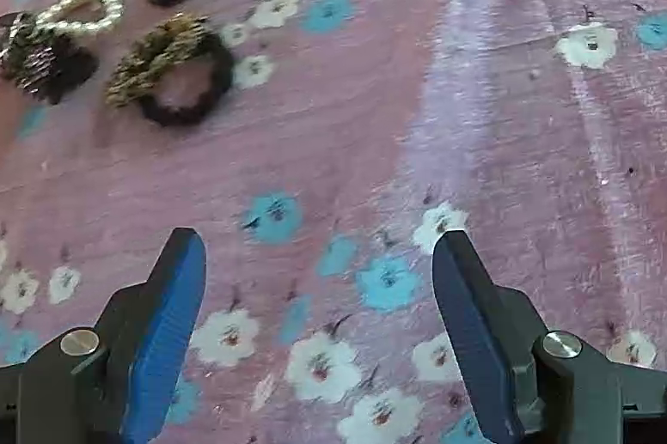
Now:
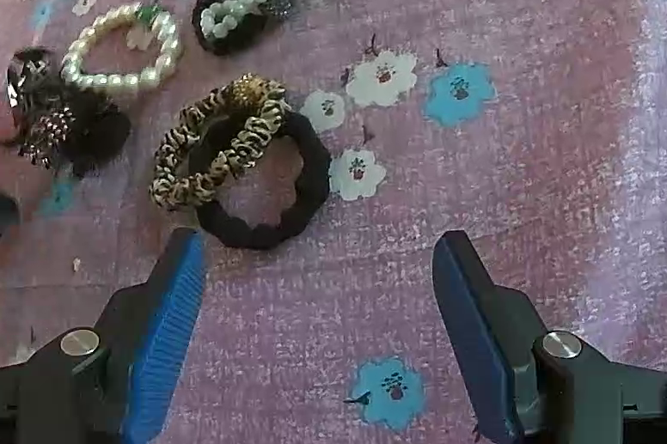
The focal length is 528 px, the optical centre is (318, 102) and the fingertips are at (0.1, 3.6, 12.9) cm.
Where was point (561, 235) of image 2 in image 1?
[395, 95]
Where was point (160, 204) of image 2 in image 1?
[112, 105]
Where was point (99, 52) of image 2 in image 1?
[69, 16]
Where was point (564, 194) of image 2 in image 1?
[398, 69]
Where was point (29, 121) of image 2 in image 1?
[20, 60]
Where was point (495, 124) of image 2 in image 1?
[352, 31]
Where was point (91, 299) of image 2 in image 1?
[56, 185]
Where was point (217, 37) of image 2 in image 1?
out of view
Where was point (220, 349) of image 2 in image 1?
[149, 200]
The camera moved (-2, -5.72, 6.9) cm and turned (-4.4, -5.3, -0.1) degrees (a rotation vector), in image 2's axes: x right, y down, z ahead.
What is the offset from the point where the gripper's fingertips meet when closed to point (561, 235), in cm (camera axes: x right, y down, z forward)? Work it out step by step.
Same point in image 1: (395, 95)
Lens distortion: too large to triangulate
Depth by eye ≈ 13.7 cm
Right of the camera ≈ 7.0 cm
Down from the camera ≈ 3.8 cm
Offset = (right, down, depth) - fingertips = (7.0, 3.8, 13.7) - (0.1, 3.6, 12.9) = (6.9, 0.2, 0.8) cm
Between the fingers? no
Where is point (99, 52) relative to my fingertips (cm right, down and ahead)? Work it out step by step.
Same point in image 1: (69, 16)
Lens distortion: too large to triangulate
Depth by eye ≈ 26.0 cm
Right of the camera ≈ -11.6 cm
Down from the camera ≈ -2.6 cm
Offset = (right, down, depth) - fingertips = (-11.6, -2.6, 26.0) - (0.1, 3.6, 12.9) = (-11.7, -6.2, 13.1) cm
Between the fingers? no
